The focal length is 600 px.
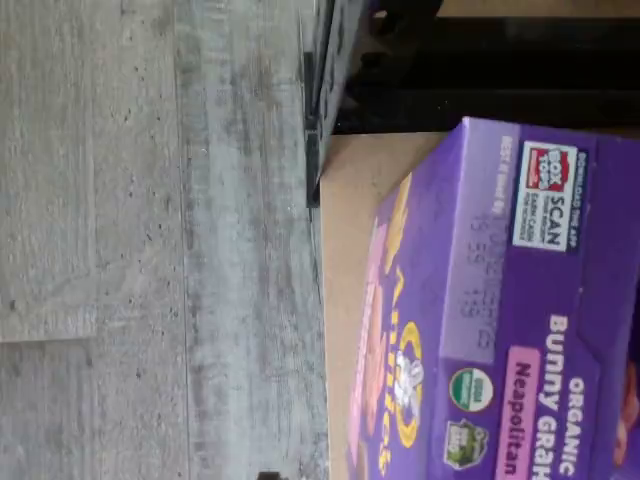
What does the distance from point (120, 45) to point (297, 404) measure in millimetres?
271

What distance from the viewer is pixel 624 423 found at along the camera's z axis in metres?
0.22

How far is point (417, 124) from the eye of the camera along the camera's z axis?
33.4 centimetres

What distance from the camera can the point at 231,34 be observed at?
1.375 ft

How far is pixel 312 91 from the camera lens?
0.38m

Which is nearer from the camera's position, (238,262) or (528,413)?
(528,413)

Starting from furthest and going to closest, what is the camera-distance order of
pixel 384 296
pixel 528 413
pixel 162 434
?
pixel 162 434 > pixel 384 296 > pixel 528 413

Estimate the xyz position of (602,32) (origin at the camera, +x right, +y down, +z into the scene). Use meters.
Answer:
(0.135, -0.108, 0.300)

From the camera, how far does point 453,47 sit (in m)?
0.30

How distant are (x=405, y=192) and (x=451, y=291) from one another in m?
0.08

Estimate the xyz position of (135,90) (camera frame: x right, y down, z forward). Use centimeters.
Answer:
(-13.1, -10.8, 41.1)

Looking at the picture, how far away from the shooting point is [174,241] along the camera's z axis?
0.41 m

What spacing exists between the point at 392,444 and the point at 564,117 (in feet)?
0.67

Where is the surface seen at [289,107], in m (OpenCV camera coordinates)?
(-0.027, -0.100, 0.419)

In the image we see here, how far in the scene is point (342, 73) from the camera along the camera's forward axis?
0.18 metres

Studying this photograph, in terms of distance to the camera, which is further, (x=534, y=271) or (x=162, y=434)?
(x=162, y=434)

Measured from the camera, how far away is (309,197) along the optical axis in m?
0.41

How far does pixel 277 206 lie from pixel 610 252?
291mm

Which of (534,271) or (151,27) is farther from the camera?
(151,27)

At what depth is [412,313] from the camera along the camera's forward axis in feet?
0.56

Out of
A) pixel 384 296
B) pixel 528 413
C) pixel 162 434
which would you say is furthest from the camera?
pixel 162 434

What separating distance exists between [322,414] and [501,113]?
22.5cm

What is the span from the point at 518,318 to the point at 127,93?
0.35 m
